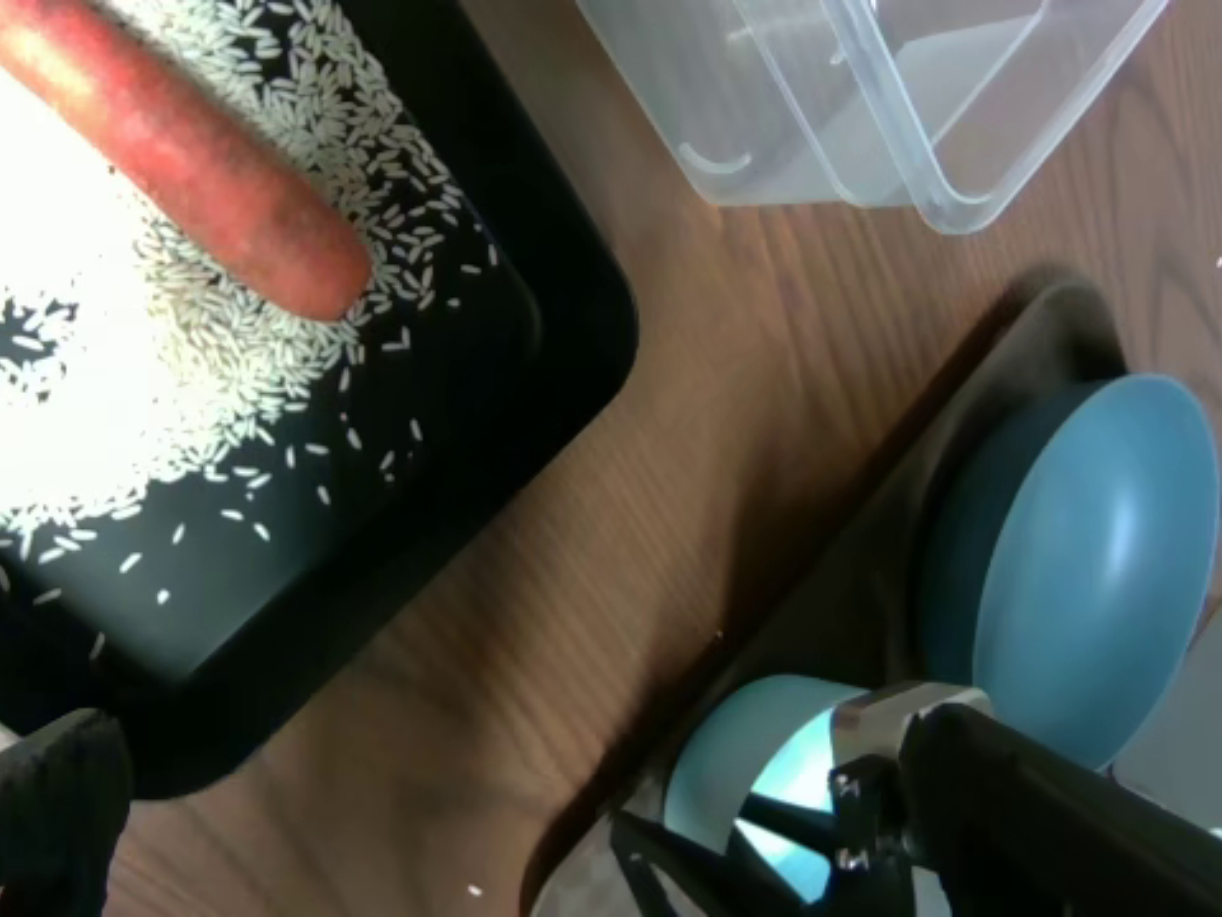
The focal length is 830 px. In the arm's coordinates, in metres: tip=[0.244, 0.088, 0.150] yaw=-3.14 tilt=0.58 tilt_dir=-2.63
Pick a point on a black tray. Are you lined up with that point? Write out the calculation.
Black tray: pixel (217, 661)
Spot straight below the gripper: (237, 486)
Offset right in the image ≈ -0.008 m
Offset up in the image ≈ -0.050 m
Image right, in the arm's axes = (cos(yaw), sin(yaw)) = (cos(-3.14), sin(-3.14)) = (-1.000, -0.002)
Image up, in the arm's axes = (-sin(yaw), cos(yaw)) = (0.002, -1.000)
Move = offset right × image right + offset up × image up = -0.008 × (-1.000, -0.002) + (-0.050) × (0.002, -1.000) = (0.008, 0.050) m
Target = tip + move = (0.244, 0.088) + (0.008, 0.050) = (0.252, 0.138) m
Distance to move = √(0.008² + 0.050²) = 0.051 m
Lined up (within 0.02 m)? 0.051 ≥ 0.02, so no
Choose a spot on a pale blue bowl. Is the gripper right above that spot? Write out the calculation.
Pale blue bowl: pixel (1070, 538)
Spot straight below the gripper: (237, 486)
Offset right in the image ≈ 0.416 m
Offset up in the image ≈ -0.067 m
Image right, in the arm's axes = (cos(yaw), sin(yaw)) = (cos(-3.14), sin(-3.14)) = (-1.000, -0.002)
Image up, in the arm's axes = (-sin(yaw), cos(yaw)) = (0.002, -1.000)
Move = offset right × image right + offset up × image up = 0.416 × (-1.000, -0.002) + (-0.067) × (0.002, -1.000) = (-0.416, 0.066) m
Target = tip + move = (0.244, 0.088) + (-0.416, 0.066) = (-0.172, 0.154) m
Distance to move = √((-0.416)² + 0.066²) = 0.421 m
Lined up (within 0.02 m)? 0.421 ≥ 0.02, so no
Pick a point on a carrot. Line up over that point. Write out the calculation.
Carrot: pixel (212, 174)
Spot straight below the gripper: (237, 486)
Offset right in the image ≈ -0.007 m
Offset up in the image ≈ 0.079 m
Image right, in the arm's axes = (cos(yaw), sin(yaw)) = (cos(-3.14), sin(-3.14)) = (-1.000, -0.002)
Image up, in the arm's axes = (-sin(yaw), cos(yaw)) = (0.002, -1.000)
Move = offset right × image right + offset up × image up = -0.007 × (-1.000, -0.002) + 0.079 × (0.002, -1.000) = (0.007, -0.079) m
Target = tip + move = (0.244, 0.088) + (0.007, -0.079) = (0.251, 0.009) m
Distance to move = √(0.007² + (-0.079)²) = 0.079 m
Lined up before the move (within 0.02 m)? 0.079 ≥ 0.02, so no
